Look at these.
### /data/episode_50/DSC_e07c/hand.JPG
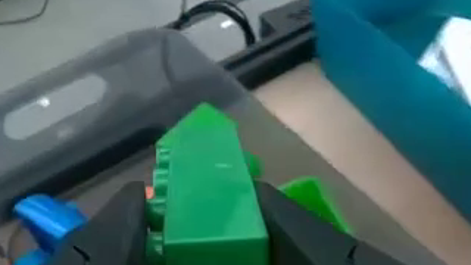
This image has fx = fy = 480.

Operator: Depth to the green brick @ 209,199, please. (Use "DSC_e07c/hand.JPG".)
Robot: 94 millimetres.
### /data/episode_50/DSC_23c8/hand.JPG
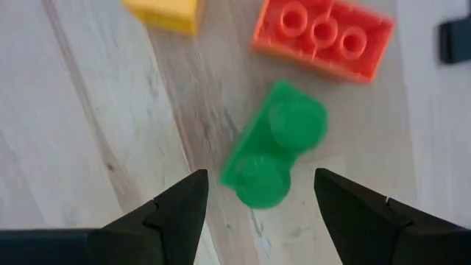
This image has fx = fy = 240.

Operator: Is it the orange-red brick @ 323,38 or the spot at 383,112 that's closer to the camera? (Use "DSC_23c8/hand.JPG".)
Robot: The orange-red brick @ 323,38.
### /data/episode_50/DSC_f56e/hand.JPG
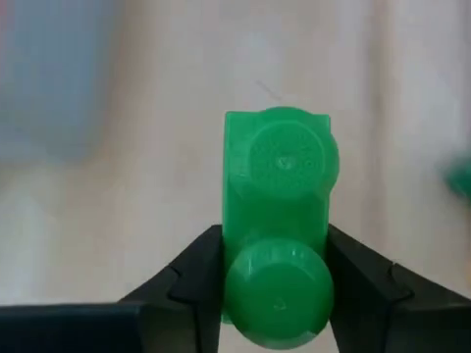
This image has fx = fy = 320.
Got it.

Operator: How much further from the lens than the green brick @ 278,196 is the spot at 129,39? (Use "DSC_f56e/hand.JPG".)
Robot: 129 millimetres.
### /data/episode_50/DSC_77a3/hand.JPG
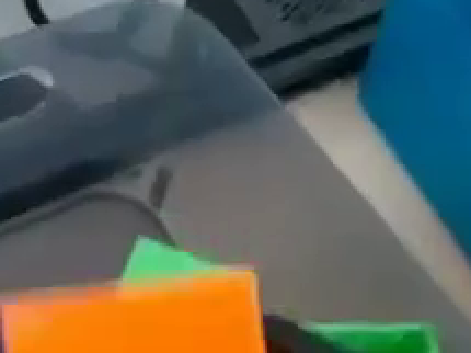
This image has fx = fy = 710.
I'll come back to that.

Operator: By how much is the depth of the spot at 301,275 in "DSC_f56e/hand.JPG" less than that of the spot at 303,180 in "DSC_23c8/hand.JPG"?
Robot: 82 millimetres.
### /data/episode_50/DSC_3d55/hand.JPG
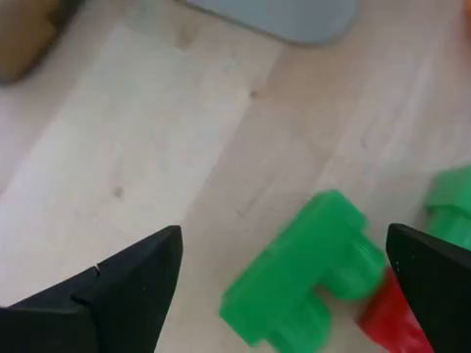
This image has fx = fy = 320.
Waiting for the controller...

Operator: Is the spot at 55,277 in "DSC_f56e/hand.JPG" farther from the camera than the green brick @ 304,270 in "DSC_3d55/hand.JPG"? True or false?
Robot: True.
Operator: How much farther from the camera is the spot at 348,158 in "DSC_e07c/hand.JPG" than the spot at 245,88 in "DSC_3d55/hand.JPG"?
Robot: 119 millimetres.
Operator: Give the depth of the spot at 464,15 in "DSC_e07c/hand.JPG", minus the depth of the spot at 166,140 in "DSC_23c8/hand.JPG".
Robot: 208 millimetres.
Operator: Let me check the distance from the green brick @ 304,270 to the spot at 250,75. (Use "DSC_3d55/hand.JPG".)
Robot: 102 millimetres.
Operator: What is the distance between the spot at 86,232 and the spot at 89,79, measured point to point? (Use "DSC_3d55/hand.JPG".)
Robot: 84 millimetres.
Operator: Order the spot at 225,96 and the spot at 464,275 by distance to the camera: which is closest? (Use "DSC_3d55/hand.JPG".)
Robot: The spot at 464,275.
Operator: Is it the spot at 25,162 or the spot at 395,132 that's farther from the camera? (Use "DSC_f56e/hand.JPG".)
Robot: The spot at 25,162.
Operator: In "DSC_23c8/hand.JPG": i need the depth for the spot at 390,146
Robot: 155 millimetres.
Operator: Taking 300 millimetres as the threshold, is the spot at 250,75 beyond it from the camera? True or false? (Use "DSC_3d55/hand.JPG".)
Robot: False.
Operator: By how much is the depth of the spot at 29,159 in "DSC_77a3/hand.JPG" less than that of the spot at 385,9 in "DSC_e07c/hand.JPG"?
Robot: 114 millimetres.
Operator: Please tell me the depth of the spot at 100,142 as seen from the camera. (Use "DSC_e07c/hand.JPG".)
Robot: 264 millimetres.
